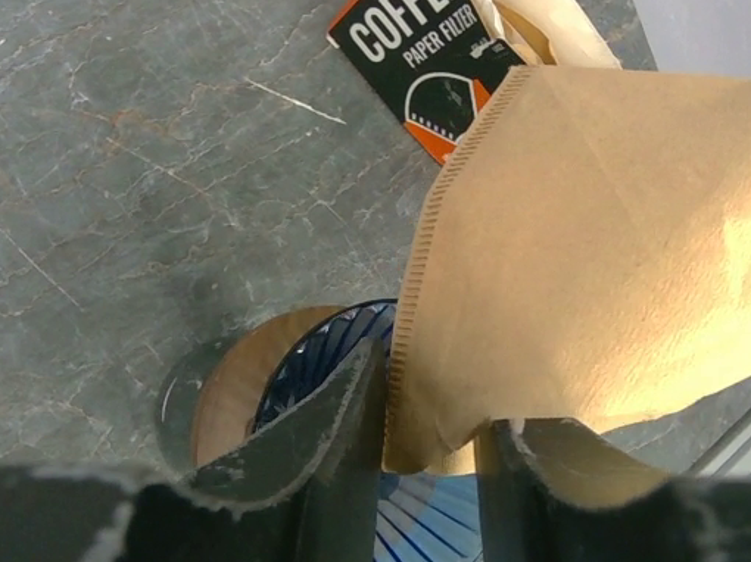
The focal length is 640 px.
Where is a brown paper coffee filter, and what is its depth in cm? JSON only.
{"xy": [673, 215], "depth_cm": 11.5}
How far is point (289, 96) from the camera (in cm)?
40.2
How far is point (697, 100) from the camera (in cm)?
12.8
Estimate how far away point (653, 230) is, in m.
0.12
